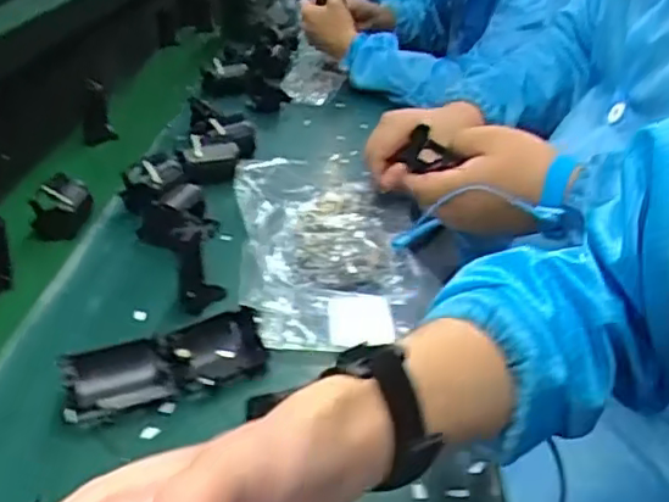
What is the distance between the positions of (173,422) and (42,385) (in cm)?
10.7

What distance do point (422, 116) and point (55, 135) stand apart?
59.7cm

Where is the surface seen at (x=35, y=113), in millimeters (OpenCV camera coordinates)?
(-433, -199, 1087)

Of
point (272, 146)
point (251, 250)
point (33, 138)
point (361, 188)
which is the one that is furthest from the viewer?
point (33, 138)

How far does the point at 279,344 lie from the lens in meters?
0.580

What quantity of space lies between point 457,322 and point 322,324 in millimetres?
237

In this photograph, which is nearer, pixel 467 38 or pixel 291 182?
pixel 291 182

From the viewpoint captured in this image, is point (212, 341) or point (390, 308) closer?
point (212, 341)

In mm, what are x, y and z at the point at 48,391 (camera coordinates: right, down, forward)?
(-205, 101, 537)

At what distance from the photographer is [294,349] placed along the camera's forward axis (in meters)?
0.582

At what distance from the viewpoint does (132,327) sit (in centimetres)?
60.7

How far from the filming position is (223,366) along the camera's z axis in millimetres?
557

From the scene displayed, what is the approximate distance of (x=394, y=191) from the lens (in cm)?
82.0

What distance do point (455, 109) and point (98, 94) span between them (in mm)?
504

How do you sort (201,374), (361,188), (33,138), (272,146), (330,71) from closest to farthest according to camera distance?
(201,374) → (361,188) → (272,146) → (33,138) → (330,71)

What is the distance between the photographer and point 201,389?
535 mm

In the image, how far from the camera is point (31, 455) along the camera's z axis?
0.480 metres

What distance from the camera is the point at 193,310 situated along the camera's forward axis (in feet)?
2.039

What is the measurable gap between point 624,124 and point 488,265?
0.389 m

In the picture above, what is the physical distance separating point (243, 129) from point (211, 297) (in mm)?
324

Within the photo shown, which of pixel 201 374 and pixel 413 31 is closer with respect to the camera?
pixel 201 374

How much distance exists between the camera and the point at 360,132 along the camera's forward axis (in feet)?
3.394

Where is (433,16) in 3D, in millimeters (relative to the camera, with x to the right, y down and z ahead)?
(187, -443, 1425)
